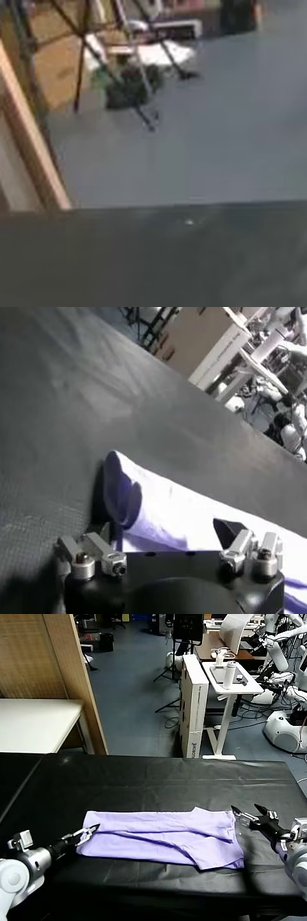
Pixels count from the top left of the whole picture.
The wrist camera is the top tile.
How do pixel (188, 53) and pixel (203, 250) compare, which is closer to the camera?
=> pixel (203, 250)
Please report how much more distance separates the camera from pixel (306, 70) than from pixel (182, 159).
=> approx. 0.82 metres
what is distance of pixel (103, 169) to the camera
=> approx. 3.15 metres
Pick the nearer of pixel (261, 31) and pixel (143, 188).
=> pixel (143, 188)
